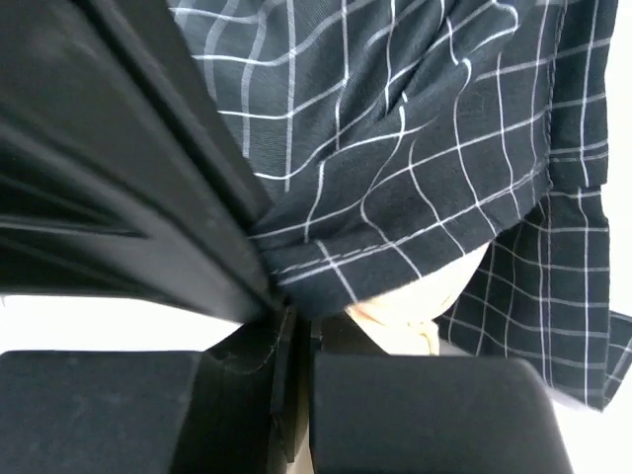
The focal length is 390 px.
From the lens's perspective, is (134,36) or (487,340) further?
(487,340)

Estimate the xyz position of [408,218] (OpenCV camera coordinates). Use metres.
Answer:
(0.023, -0.004, 0.106)

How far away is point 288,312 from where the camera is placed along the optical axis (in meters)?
0.103

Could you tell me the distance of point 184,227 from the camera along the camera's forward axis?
2.59 inches

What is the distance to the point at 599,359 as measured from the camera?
0.175 metres

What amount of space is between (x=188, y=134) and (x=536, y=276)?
0.588 ft

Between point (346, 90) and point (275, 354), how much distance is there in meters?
0.074

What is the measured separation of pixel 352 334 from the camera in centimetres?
8.8

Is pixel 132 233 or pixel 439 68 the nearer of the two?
pixel 132 233

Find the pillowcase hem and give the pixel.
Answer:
[395, 148]

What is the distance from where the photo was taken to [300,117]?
115 millimetres

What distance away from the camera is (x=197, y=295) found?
0.268ft

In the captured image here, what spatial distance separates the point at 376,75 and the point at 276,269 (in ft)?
0.201

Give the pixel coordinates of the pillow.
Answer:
[420,296]

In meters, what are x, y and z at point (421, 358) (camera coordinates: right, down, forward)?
(0.008, 0.011, 0.033)

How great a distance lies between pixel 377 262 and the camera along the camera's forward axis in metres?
0.096

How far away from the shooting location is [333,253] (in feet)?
0.303

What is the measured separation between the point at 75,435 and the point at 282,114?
0.102 m

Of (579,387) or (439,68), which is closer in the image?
(439,68)
